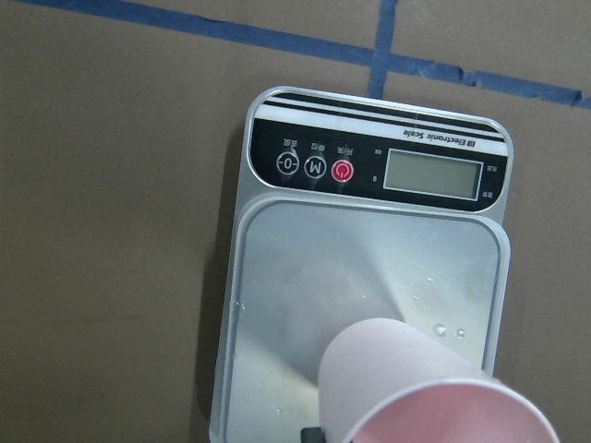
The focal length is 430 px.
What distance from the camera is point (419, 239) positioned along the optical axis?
0.727 ft

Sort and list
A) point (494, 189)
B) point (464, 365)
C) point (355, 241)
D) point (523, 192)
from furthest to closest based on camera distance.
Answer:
point (523, 192), point (494, 189), point (355, 241), point (464, 365)

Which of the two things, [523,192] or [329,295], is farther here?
[523,192]

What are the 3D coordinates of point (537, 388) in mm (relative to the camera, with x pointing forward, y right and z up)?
(277, 157, -106)

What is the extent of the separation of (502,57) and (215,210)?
0.621 ft

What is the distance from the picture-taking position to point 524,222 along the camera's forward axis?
0.26 metres

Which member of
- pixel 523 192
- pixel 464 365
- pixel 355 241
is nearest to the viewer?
pixel 464 365

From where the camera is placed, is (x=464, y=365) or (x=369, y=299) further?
(x=369, y=299)

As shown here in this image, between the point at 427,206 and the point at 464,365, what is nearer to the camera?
the point at 464,365

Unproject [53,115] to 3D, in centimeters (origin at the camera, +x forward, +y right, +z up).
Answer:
(22.3, -12.7, 5.6)

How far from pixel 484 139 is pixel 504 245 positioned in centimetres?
5.8

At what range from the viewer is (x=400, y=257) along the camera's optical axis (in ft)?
0.73

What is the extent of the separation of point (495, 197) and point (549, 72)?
0.09 metres

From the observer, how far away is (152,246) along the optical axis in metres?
0.24

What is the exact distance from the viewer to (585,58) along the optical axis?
0.846ft

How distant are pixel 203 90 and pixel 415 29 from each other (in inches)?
4.87

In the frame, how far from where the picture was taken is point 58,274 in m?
0.23

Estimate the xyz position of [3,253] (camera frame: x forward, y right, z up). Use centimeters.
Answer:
(22.7, -15.5, -1.6)

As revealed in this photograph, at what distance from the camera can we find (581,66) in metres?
0.26

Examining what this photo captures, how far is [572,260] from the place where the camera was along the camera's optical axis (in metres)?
0.27

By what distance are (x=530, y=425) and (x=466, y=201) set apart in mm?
114

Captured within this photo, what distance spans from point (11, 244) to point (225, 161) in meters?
0.12

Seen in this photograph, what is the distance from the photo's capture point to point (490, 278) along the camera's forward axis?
22.9cm
